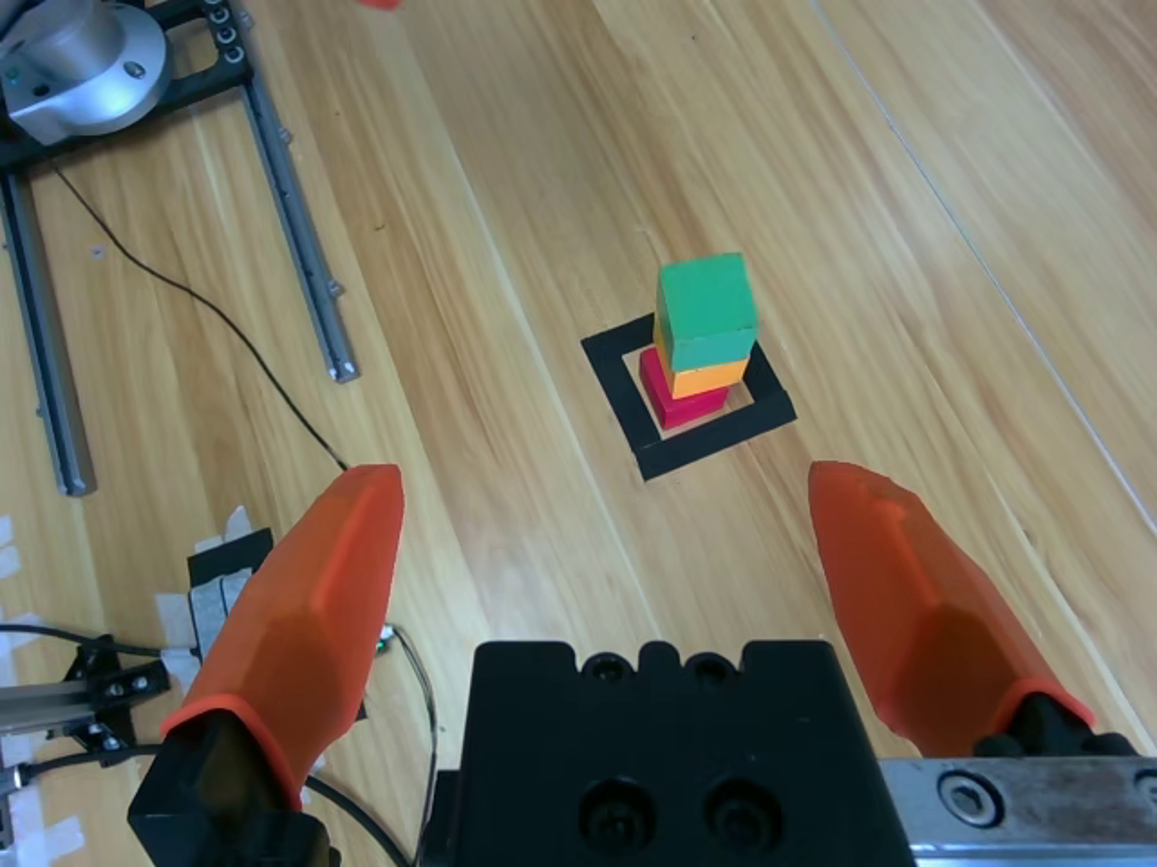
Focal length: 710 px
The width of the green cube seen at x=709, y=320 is 4.5 centimetres.
